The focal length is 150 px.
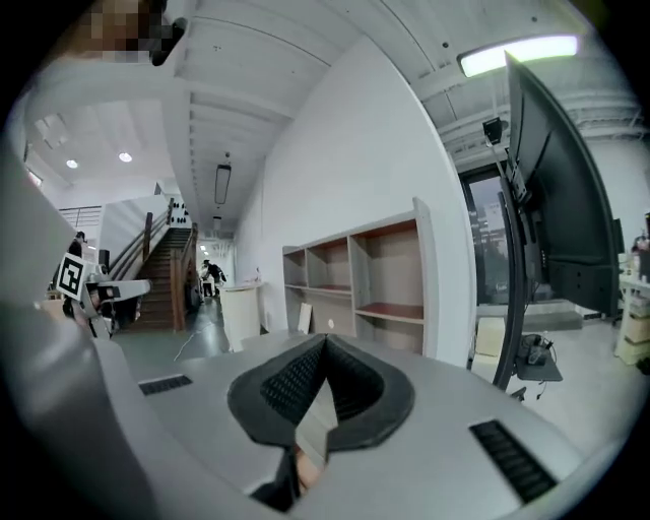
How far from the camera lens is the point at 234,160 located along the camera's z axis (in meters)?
1.948

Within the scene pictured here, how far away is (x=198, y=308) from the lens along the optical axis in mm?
3207

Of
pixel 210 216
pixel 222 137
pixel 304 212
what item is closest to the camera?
pixel 304 212

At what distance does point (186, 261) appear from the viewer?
2.858 meters

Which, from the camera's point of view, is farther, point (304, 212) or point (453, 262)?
point (304, 212)

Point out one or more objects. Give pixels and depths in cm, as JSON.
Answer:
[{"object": "shelves", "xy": [355, 295], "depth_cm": 54.6}]

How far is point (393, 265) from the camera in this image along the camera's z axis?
0.558m

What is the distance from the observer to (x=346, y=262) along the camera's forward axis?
0.750 metres

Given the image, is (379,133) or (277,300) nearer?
(379,133)

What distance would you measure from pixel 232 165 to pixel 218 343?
265.2 centimetres

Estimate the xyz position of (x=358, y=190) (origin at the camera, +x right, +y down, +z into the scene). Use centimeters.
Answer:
(14.6, -32.8, 68.8)

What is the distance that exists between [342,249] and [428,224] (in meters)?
0.431

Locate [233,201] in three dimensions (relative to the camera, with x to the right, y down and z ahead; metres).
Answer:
(-2.219, -1.351, 3.150)

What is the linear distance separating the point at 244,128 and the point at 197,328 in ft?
9.942

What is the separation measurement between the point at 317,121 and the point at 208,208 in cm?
372.2

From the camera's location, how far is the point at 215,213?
3.564m

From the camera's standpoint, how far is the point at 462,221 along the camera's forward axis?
1.221 feet

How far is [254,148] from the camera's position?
1812 millimetres
